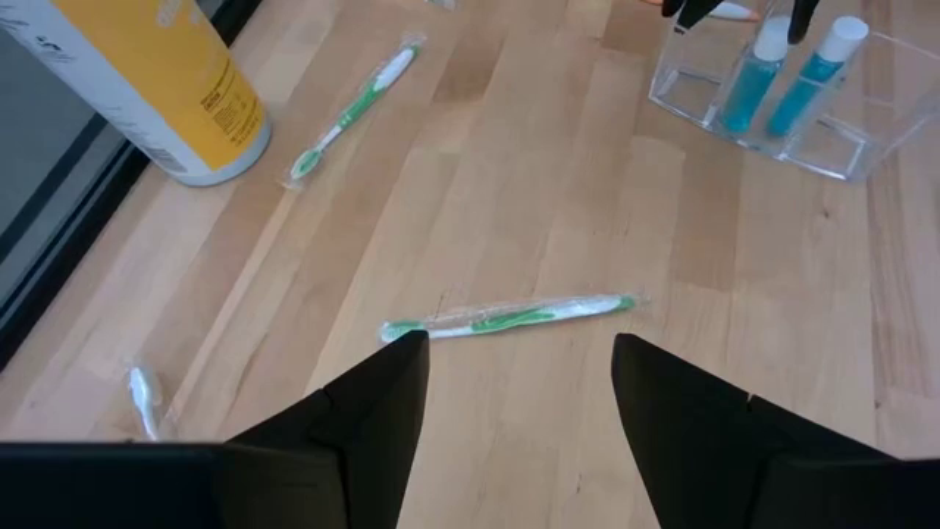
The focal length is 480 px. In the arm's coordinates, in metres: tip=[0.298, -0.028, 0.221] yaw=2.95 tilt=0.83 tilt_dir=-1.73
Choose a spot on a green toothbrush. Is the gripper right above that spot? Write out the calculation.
Green toothbrush: pixel (507, 313)
Going straight down, the gripper lands at: (507, 460)
Offset right in the picture ≈ 0.004 m
Offset up in the picture ≈ 0.102 m
Picture right, in the arm's axes = (cos(yaw), sin(yaw)) = (cos(2.95), sin(2.95)) = (-0.982, 0.190)
Picture up, in the arm's axes = (-sin(yaw), cos(yaw)) = (-0.190, -0.982)
Move = offset right · picture right + offset up · picture up = 0.004 · (-0.982, 0.190) + 0.102 · (-0.190, -0.982) = (-0.023, -0.099) m
Goal = tip + move = (0.298, -0.028) + (-0.023, -0.099) = (0.275, -0.127) m
Length of the move = √((-0.023)² + (-0.099)²) = 0.102 m
Lined up (within 0.02 m)? 0.102 ≥ 0.02, so no
